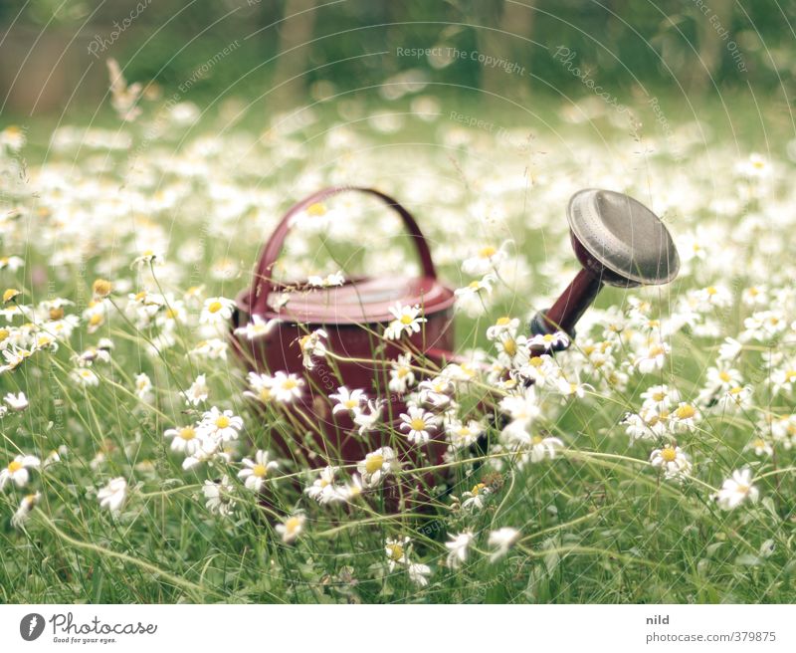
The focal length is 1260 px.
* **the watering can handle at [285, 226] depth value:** 1159 millimeters
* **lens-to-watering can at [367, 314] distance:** 1189 millimeters
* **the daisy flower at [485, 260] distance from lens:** 1136 millimeters
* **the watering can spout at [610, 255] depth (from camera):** 1056 millimeters
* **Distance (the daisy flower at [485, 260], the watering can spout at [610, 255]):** 127 millimeters
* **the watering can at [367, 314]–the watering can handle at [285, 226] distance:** 114 millimeters
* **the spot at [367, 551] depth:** 1124 millimeters
